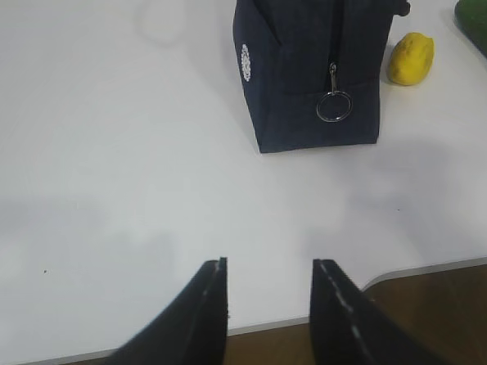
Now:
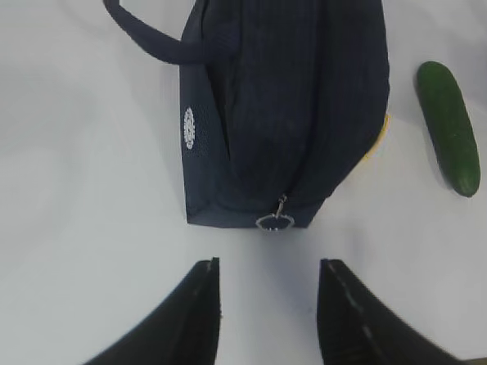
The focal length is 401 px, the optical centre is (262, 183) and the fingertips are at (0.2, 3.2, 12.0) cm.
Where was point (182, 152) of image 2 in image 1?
[244, 90]
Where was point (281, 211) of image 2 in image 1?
[336, 87]
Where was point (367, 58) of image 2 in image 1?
out of view
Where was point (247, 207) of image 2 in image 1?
[304, 90]
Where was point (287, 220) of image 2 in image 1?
[345, 98]
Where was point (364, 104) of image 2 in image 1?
out of view
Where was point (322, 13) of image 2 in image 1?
out of view
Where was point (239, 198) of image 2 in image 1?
[294, 80]
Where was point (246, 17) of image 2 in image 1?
out of view
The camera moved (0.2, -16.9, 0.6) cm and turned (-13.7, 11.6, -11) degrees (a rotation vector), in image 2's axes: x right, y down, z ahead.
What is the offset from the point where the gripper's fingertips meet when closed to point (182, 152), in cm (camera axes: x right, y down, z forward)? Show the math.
Same point in image 1: (244, 90)
Lens distortion: small
Without the rotation = (244, 90) rotated by (13.7, -11.6, 11) degrees = (186, -33)
Shift in y = -33 - 152 = -185 px
Pixels from centre = -33 - 183 = -216 px
Depth = (focal length * move down - pixels from centre * move ahead) / shift = (401 * (-16.9) - (-216) * 0.6) / (-185) = (-6776.9 - (-129.6)) / (-185) = -6647.3 / (-185) = 35.9 cm
Right of the camera = (x - centre x) * depth / focal length = (182 - 262) * 35.9 / 401 = -7.2 cm
Down from the camera = (y - centre y) * depth / focal length = (152 - 183) * 35.9 / 401 = -2.8 cm
From the fingertips = (right, down, depth) - fingertips = (-7.2, -2.8, 35.9) - (0.2, 3.2, 12.0) = (-7.4, -6.0, 23.9) cm
Between the fingers? no
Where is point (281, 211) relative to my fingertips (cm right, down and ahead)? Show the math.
Same point in image 1: (336, 87)
Lens distortion: small
Without the rotation = (336, 87) rotated by (13.7, -11.6, 11) degrees = (285, -9)
Shift in y = -9 - 211 = -220 px
Pixels from centre = -9 - 183 = -192 px
Depth = (focal length * move down - pixels from centre * move ahead) / shift = (401 * (-16.9) - (-192) * 0.6) / (-220) = (-6776.9 - (-115.2)) / (-220) = -6661.7 / (-220) = 30.3 cm
Right of the camera = (x - centre x) * depth / focal length = (281 - 262) * 30.3 / 401 = 1.4 cm
Down from the camera = (y - centre y) * depth / focal length = (211 - 183) * 30.3 / 401 = 2.1 cm
From the fingertips = (right, down, depth) - fingertips = (1.4, 2.1, 30.3) - (0.2, 3.2, 12.0) = (1.2, -1.1, 18.3) cm
Between the fingers? no
